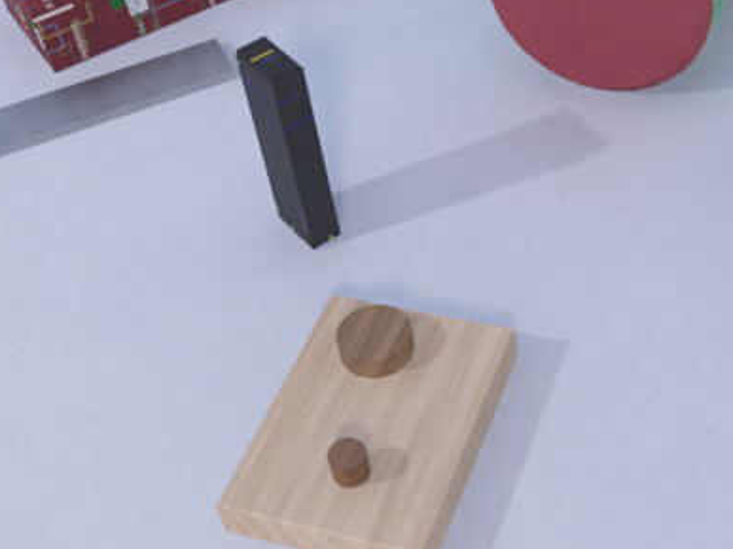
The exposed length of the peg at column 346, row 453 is 8 millimeters.
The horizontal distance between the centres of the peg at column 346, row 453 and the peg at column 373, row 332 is 40 millimeters.
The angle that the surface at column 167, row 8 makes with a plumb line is 0°.
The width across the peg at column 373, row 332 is 20 millimeters.
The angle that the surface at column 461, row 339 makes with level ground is 0°.
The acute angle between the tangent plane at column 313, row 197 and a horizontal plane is 90°.
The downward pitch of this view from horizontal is 45°.
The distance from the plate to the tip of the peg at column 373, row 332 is 7 millimeters.
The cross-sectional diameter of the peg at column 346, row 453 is 10 millimeters.
